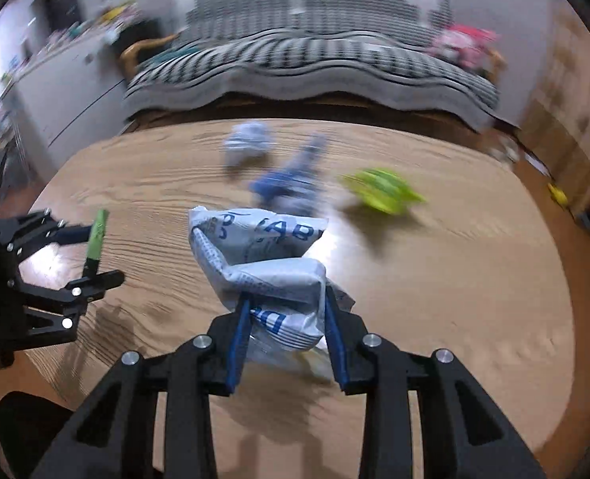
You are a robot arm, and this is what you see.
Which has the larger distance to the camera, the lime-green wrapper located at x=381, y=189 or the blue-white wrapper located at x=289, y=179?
blue-white wrapper
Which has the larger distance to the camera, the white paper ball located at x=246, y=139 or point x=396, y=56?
point x=396, y=56
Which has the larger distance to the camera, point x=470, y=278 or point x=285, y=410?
point x=470, y=278
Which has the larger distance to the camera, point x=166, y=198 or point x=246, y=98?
point x=246, y=98
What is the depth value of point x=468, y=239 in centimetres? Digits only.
25.3
